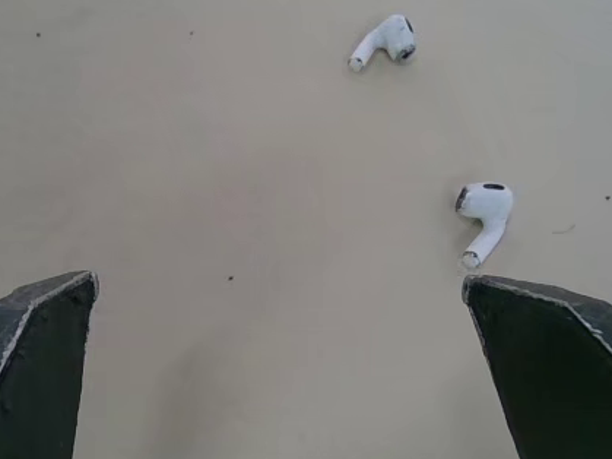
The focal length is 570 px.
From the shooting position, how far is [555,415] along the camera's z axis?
82 millimetres

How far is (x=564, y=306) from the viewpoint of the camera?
8.0 cm

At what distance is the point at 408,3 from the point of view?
238 millimetres

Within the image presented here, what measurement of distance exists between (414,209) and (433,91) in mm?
56

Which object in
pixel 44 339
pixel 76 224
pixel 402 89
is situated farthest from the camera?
pixel 402 89

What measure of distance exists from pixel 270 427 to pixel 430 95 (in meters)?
0.135

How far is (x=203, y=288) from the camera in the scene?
0.492ft

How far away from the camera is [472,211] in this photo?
185mm

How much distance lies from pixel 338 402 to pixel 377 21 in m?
0.153

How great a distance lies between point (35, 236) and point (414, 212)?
0.364ft

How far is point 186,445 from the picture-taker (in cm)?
12.4

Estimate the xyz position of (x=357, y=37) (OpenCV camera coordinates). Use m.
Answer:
(0.019, -0.073, 0.220)

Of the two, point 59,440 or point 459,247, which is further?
point 459,247

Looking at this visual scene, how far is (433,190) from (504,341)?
98mm

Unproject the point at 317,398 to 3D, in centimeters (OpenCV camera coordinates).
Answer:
(0.3, 4.1, 14.0)

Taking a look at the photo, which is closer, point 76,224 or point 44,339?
point 44,339

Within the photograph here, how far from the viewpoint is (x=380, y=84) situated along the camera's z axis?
20.9 cm

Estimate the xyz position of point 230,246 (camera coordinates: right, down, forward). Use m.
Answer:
(-0.022, 0.005, 0.160)

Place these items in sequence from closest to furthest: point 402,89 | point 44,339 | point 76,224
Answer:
point 44,339 < point 76,224 < point 402,89

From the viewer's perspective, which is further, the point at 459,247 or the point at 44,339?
the point at 459,247

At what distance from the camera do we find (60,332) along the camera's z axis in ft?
0.270

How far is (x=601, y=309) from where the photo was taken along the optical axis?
7.9 cm

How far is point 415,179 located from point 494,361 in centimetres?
9.8
